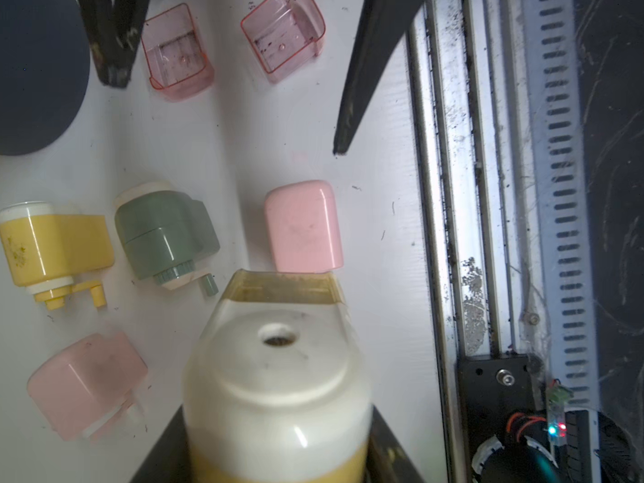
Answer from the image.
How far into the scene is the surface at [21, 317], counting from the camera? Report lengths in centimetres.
It's roughly 29.4 cm from the lens.
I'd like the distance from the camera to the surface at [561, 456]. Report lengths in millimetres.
303 mm from the camera.
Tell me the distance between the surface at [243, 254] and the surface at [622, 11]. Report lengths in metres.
Estimated: 0.373 m.
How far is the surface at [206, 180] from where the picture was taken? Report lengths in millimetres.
Approximately 291 mm.
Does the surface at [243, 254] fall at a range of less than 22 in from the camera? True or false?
true
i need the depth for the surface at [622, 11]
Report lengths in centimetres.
The surface at [622, 11] sits about 29.2 cm away.
